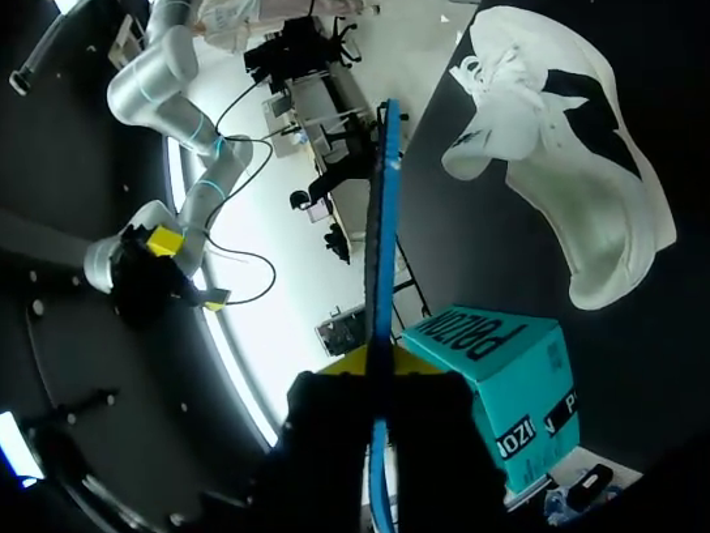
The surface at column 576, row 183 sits 5.5 in from the camera.
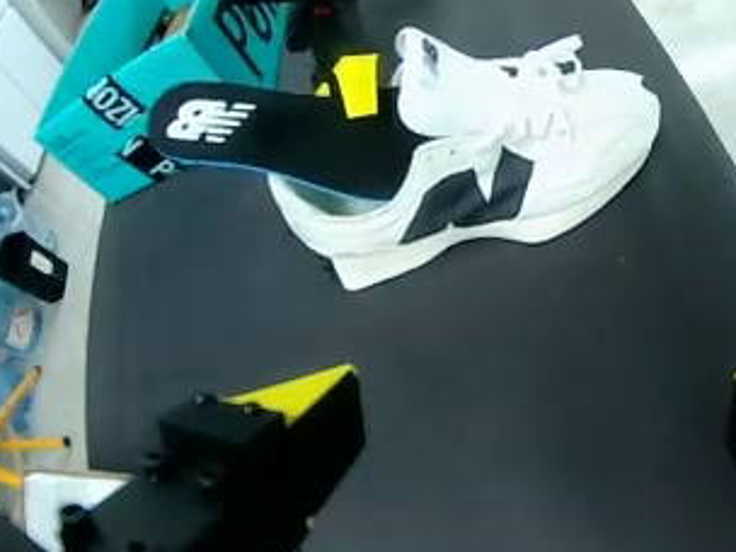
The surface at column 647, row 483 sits 10.7 in from the camera.
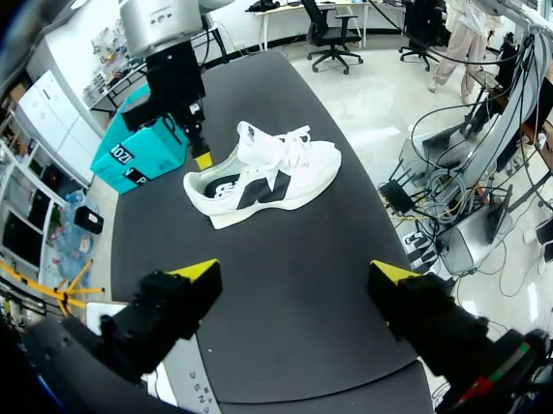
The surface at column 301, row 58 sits 84.1 in from the camera.
